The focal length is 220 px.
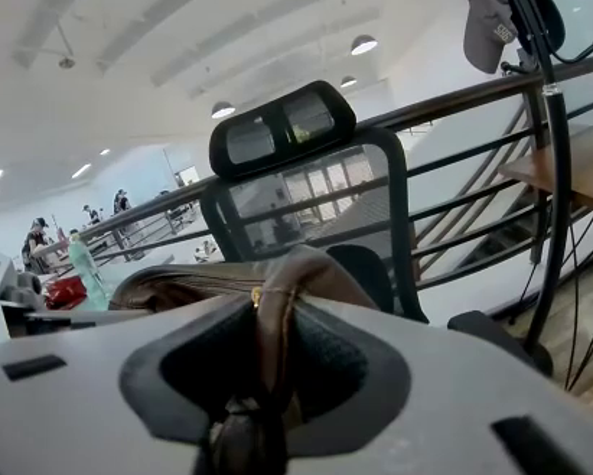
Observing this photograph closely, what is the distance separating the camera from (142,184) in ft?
16.944

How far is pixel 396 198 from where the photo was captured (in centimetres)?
46.6

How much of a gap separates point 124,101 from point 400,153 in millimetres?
5546

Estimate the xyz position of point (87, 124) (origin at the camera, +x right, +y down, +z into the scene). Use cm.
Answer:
(-474.6, -234.2, 313.5)

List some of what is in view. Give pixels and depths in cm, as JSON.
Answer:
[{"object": "bag", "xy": [277, 296], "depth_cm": 10.6}]

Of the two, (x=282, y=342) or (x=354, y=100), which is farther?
(x=354, y=100)

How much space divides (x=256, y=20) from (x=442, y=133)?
3593 millimetres

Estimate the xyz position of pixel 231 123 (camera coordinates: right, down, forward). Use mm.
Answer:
(-161, -285, 479)

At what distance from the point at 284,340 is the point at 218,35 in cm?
470.5

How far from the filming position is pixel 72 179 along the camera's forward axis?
4.273 meters

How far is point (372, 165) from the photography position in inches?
18.17

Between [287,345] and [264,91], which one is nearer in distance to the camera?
[287,345]

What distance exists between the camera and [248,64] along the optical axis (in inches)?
144.67

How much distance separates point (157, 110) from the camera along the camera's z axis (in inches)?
159.97

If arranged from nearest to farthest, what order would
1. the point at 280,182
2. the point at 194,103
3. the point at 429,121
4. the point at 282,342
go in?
the point at 282,342 < the point at 280,182 < the point at 429,121 < the point at 194,103

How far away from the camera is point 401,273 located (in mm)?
490

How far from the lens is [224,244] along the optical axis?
0.554 m

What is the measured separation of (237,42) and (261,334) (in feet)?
15.854
